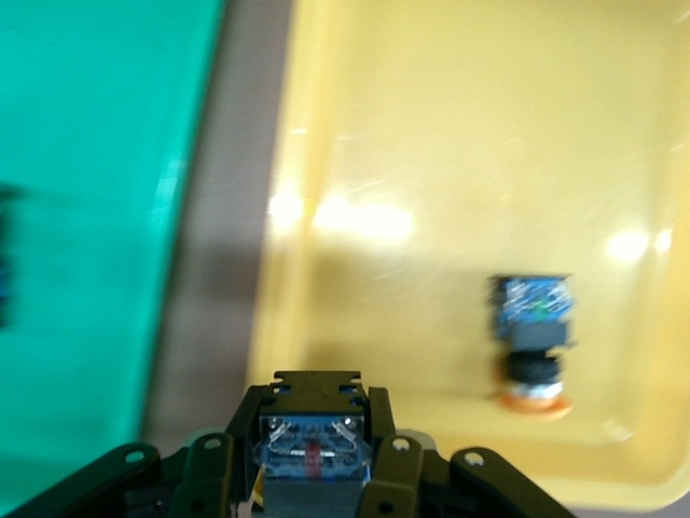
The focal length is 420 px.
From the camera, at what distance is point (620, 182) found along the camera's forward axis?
255 millimetres

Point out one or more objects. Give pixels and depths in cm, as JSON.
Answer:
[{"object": "button", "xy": [313, 449], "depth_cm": 12.3}]

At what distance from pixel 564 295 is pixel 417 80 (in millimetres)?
146

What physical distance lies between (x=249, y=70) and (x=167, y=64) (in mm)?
44

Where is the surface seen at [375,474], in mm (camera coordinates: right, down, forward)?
(7, 54, 105)

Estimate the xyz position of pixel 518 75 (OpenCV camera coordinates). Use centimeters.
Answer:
(10.1, -11.0, 24.5)

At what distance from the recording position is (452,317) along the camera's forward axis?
249mm

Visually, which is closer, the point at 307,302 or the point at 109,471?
the point at 109,471

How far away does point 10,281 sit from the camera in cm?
22.3

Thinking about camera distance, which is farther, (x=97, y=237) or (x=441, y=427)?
(x=441, y=427)

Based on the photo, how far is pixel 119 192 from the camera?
22.6cm

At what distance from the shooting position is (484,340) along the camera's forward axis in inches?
9.92

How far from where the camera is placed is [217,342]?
0.774 ft

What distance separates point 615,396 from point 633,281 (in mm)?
74

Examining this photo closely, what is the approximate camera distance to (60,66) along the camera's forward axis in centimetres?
22.1

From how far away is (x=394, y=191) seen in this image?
0.790ft

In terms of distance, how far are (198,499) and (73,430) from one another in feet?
0.622

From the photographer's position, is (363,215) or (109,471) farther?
(363,215)
